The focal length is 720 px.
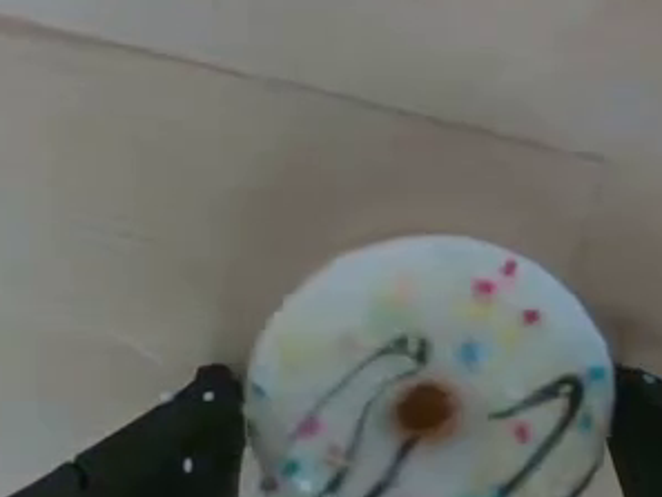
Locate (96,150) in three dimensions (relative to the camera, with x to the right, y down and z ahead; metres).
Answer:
(-0.031, -0.013, 0.098)

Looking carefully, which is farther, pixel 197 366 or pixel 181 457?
pixel 197 366

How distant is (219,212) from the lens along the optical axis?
0.101 metres

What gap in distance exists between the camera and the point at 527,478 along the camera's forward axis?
0.310 feet

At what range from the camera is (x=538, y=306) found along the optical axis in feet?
0.293

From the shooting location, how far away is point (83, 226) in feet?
0.334

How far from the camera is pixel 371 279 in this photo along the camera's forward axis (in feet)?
0.301

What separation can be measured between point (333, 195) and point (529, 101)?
2.9 cm

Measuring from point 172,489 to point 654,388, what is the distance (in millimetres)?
63

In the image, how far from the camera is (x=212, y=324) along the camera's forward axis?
0.348ft

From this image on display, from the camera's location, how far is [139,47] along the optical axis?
94 mm

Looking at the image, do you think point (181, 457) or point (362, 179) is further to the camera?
point (362, 179)

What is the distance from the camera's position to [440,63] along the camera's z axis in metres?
0.093

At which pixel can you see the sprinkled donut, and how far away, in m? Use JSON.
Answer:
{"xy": [426, 408], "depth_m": 0.093}

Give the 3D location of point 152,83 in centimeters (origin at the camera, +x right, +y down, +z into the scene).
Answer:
(-2.3, -2.1, 9.5)

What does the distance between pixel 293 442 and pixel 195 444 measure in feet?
0.061
